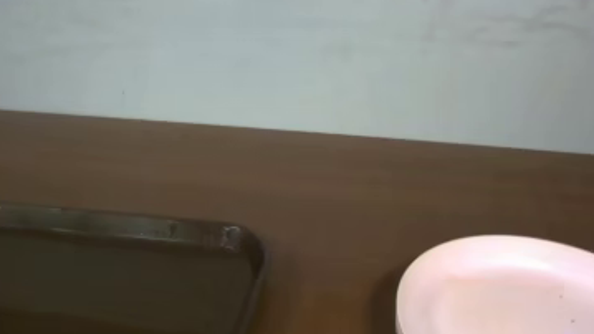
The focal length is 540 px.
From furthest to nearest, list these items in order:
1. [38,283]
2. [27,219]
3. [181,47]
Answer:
[181,47] → [27,219] → [38,283]

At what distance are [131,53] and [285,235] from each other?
13.09 inches

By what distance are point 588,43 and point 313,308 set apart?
1.290 feet

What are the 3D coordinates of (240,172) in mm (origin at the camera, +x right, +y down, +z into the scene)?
(-56, 6, 542)

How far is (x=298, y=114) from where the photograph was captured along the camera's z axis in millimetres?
631

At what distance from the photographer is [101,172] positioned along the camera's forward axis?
54.2 centimetres

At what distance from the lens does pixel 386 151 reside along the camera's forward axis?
0.587m

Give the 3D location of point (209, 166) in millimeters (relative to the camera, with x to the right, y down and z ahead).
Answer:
(-90, 0, 554)

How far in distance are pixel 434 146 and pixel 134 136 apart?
1.121 feet

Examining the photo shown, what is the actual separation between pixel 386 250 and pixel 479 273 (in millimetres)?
77

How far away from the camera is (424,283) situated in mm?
343

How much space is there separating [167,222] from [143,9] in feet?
0.964

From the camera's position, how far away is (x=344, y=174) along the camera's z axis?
1.764 ft

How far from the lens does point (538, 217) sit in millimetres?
464

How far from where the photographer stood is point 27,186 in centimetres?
51.6

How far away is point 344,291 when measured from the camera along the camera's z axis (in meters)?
0.374

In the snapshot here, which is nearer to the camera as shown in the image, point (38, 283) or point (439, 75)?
point (38, 283)

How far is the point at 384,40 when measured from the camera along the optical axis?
0.575 metres

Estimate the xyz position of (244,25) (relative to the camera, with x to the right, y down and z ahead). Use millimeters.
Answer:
(-58, -154, 598)

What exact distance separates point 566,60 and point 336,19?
23.6 cm

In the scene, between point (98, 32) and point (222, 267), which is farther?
point (98, 32)

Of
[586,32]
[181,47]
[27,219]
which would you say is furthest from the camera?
[181,47]

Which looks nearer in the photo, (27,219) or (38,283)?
(38,283)
